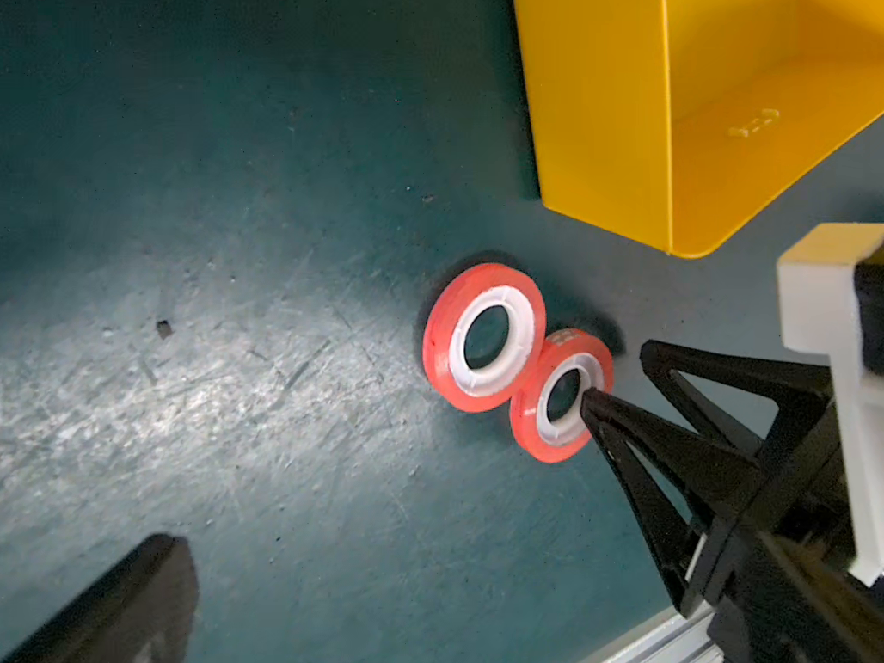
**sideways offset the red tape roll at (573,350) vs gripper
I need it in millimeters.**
right: 42 mm

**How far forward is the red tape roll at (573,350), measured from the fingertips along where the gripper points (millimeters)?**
~129 mm

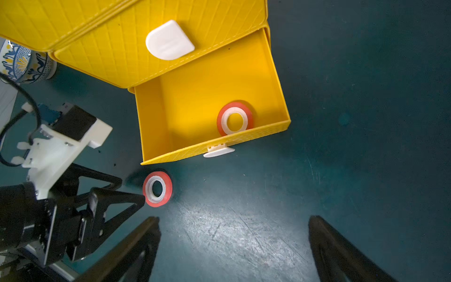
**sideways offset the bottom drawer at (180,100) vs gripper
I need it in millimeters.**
left: 83 mm

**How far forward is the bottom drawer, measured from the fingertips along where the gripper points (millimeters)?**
~201 mm

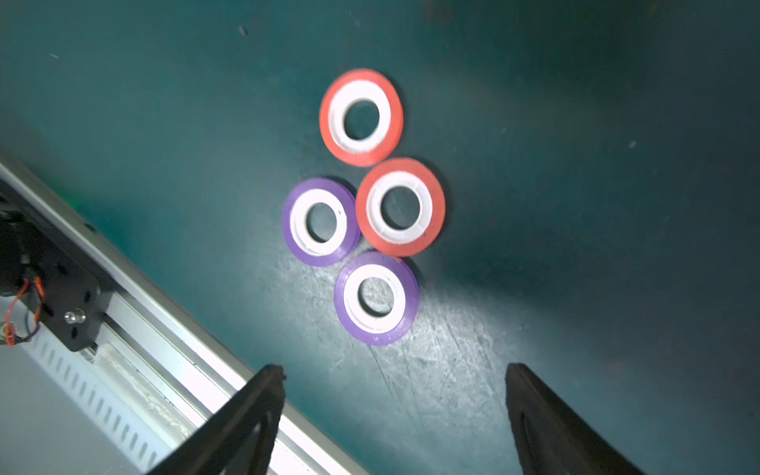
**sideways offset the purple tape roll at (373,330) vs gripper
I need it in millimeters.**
left: 9 mm

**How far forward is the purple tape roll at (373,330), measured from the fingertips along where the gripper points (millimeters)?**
~61 mm

